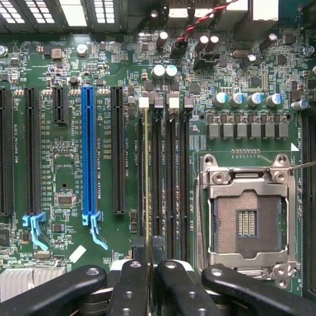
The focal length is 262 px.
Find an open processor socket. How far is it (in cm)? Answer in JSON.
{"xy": [248, 212], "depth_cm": 19.5}
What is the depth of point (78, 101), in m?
0.191
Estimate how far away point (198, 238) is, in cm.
19.3
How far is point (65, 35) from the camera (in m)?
0.191
